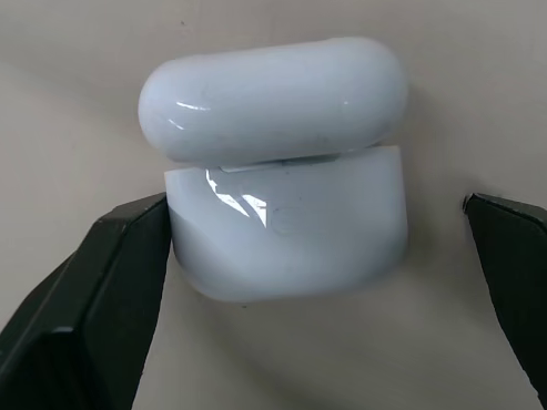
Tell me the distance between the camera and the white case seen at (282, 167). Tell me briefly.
0.086 meters from the camera.
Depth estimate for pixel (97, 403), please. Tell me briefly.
0.065 meters or so.
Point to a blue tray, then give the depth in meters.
I don't see any blue tray in this image.
